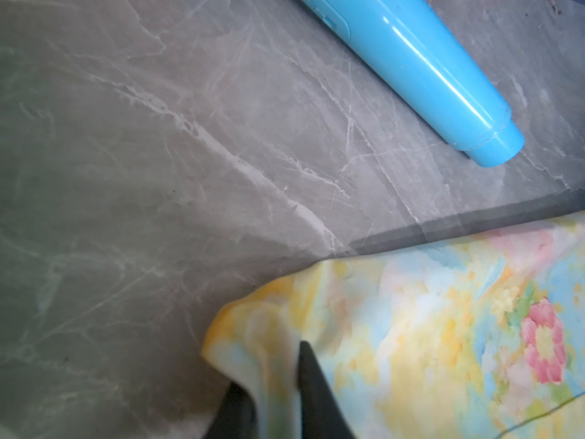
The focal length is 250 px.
What's the z-distance of the spot at pixel (462, 297) from the camera? Roughly is fine.
=> 139 millimeters
Depth of the spot at pixel (360, 152) from the viewer? Roughly is fine.
=> 138 millimeters
How far from the camera would you say the spot at pixel (14, 356) is? Roughly is fine.
=> 78 millimeters
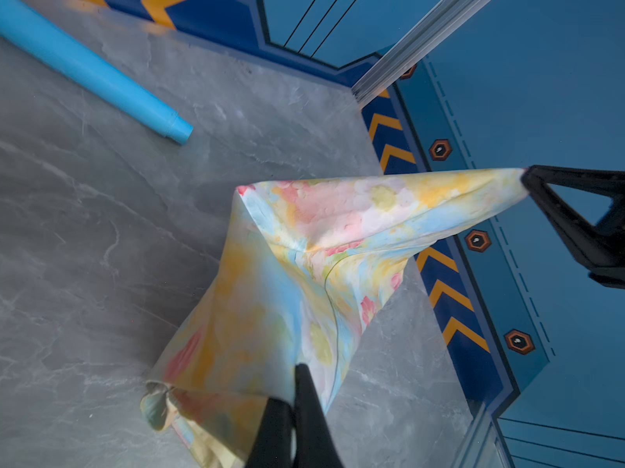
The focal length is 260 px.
What's the z-distance of the spot at pixel (329, 280) from the camera? Roughly is fine.
=> 209 millimeters
Depth of the spot at pixel (522, 309) from the viewer? Roughly is fine.
=> 540 millimeters
How far from the camera would you say the spot at pixel (291, 396) is? Roughly is fine.
=> 76 millimeters
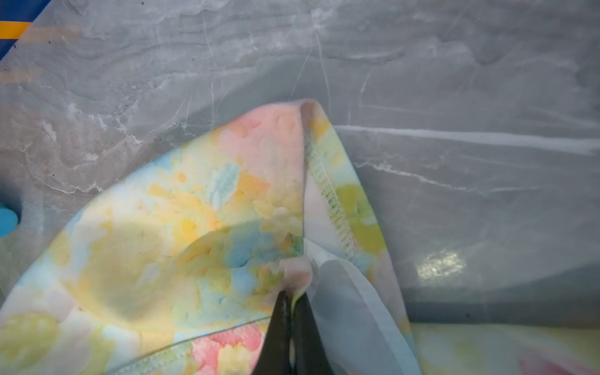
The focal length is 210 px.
What's the z-distance of the spot at pixel (520, 159) from the camera? Roughly is fine.
=> 85 millimeters
Depth of the spot at pixel (55, 18) from the viewer? Roughly is fine.
=> 179 millimeters
How far from the camera would you say the spot at pixel (93, 188) is? Roughly is fine.
=> 159 millimeters
